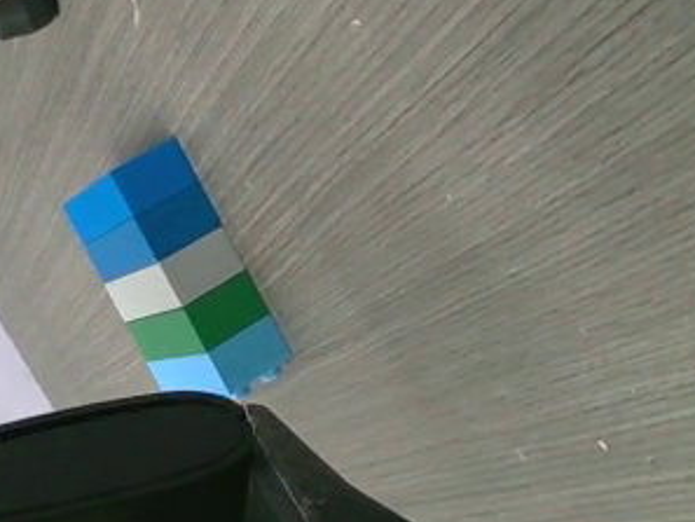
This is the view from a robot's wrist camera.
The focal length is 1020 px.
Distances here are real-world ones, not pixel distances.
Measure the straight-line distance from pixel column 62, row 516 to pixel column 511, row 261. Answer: They're about 19.2 centimeters apart.
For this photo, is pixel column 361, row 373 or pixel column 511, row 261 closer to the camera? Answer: Pixel column 511, row 261 is nearer.
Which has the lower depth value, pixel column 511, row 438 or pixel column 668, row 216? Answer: Pixel column 668, row 216, by the look of it.
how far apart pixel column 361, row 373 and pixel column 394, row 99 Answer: 11.6 centimeters
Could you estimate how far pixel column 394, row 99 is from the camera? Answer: I'd say 28.6 centimeters.
